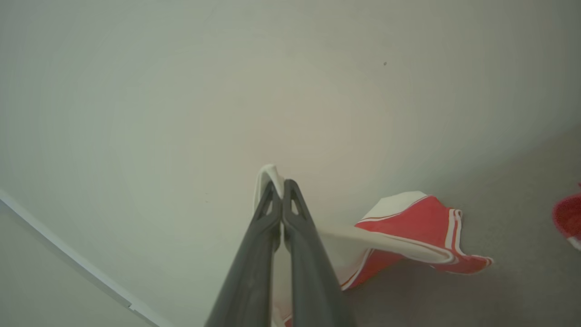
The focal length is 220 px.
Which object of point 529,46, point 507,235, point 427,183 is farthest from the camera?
point 427,183

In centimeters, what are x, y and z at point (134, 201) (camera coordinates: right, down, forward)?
(-40.7, 4.9, 57.8)

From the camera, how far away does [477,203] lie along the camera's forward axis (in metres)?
0.272

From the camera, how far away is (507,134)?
0.350 m

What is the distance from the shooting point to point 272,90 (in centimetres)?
44.7

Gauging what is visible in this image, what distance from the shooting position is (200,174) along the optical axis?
0.604 m

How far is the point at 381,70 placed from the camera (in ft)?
1.218

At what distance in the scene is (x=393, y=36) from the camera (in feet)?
1.132

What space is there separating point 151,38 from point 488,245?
0.663 metres

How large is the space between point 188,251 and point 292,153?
441mm

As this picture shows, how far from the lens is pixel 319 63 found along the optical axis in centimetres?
39.7

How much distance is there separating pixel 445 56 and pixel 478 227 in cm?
26.3

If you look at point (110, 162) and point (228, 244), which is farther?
point (228, 244)

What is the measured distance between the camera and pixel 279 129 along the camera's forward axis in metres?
0.478

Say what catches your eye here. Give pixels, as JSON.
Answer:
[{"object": "thin light strip", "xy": [72, 257]}]

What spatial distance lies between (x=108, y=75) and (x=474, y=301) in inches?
29.59

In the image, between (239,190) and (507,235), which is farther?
(239,190)

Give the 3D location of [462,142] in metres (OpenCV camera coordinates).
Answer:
(0.298, -0.070, 0.378)
